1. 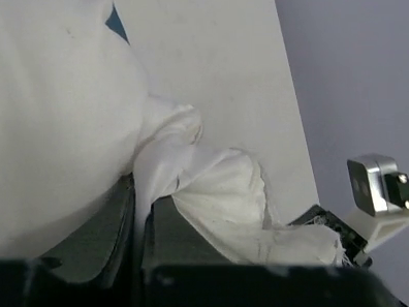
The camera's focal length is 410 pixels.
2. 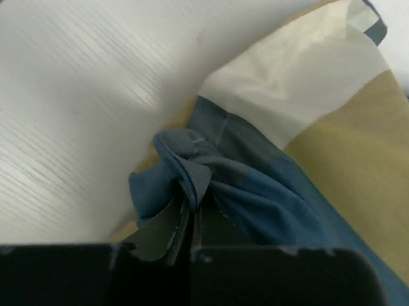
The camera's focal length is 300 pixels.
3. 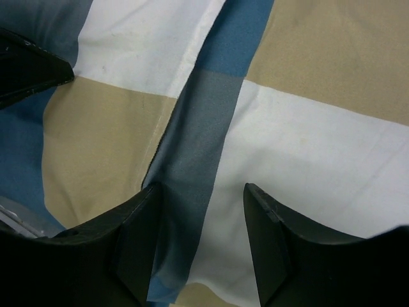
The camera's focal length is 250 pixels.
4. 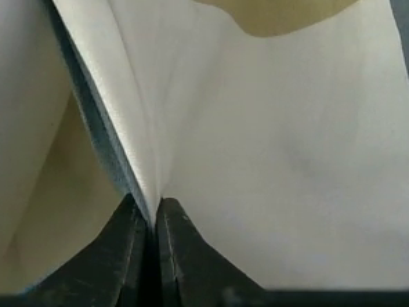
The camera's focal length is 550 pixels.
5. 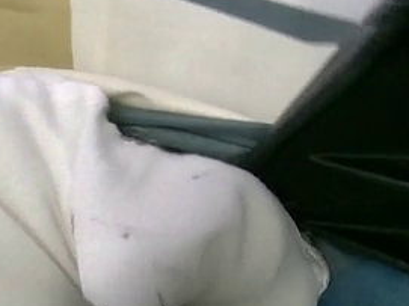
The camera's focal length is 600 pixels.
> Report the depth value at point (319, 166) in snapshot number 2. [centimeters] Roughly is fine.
19
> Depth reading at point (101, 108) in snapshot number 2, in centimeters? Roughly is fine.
21
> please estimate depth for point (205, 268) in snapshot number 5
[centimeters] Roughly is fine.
14
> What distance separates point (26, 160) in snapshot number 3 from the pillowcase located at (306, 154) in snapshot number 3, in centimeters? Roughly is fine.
20
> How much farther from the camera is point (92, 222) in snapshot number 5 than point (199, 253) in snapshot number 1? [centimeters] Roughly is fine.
5
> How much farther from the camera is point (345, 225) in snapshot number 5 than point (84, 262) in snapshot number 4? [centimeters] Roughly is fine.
6
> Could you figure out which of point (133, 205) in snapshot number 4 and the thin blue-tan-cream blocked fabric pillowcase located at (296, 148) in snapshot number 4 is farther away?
thin blue-tan-cream blocked fabric pillowcase located at (296, 148) in snapshot number 4
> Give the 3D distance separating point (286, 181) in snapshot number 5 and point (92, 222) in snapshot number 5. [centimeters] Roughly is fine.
5
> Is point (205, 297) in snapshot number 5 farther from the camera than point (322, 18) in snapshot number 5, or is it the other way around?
point (322, 18) in snapshot number 5
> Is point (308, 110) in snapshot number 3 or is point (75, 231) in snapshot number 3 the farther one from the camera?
point (308, 110) in snapshot number 3
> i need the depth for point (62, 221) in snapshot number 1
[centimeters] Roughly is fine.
13
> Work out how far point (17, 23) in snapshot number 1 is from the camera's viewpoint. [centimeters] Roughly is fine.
14
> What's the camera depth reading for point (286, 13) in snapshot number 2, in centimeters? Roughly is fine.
24
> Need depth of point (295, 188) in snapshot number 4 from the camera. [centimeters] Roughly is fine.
20
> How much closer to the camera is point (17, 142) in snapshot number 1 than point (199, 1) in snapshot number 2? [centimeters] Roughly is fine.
8
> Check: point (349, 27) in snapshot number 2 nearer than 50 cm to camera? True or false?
True.
